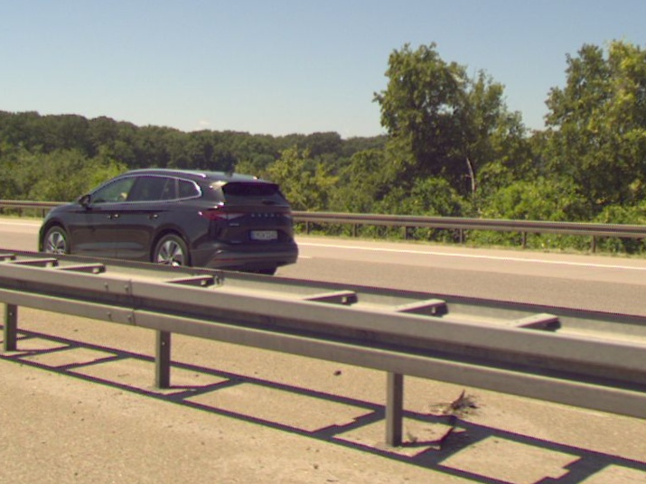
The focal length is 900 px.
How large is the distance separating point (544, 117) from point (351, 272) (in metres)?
21.3

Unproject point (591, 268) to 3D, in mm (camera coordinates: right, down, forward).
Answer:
(5518, 515, 18586)

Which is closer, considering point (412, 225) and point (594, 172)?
point (412, 225)

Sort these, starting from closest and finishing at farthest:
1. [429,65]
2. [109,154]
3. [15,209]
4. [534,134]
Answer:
[534,134]
[429,65]
[15,209]
[109,154]

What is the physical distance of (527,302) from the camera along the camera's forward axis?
468 inches

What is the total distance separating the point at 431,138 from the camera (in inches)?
1255

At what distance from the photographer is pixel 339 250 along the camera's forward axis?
1037 cm

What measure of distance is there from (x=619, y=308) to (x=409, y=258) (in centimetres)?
307

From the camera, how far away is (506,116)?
32701mm

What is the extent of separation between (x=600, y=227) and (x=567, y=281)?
7720 millimetres

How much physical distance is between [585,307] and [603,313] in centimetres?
58

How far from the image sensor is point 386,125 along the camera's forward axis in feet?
116

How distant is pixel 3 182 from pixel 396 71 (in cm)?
2292

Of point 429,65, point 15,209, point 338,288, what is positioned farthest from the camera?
point 15,209

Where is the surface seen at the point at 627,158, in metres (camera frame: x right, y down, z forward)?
(9.52, -2.54, 27.91)

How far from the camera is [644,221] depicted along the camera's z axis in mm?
25132

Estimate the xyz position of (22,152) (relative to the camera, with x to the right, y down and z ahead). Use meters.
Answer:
(-15.65, -4.58, 46.84)

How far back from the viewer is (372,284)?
1011cm

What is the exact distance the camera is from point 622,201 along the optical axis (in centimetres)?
2845

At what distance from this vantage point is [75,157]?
45441 millimetres

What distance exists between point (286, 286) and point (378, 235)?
1.45m

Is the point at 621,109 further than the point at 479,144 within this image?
No

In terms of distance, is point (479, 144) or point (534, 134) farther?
point (479, 144)
